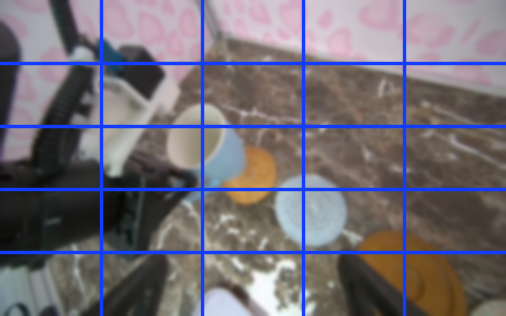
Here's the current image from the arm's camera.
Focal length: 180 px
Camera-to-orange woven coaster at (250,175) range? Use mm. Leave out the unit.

336

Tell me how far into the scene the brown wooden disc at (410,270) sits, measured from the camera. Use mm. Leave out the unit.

219

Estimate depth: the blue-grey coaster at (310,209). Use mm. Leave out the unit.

280

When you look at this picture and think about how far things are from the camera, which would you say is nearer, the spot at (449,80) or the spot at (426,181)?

spot at (426,181)

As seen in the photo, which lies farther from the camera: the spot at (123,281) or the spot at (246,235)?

spot at (246,235)

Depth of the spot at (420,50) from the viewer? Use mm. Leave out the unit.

322

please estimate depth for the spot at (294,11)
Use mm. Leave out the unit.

407

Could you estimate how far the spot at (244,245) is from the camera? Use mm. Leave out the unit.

294

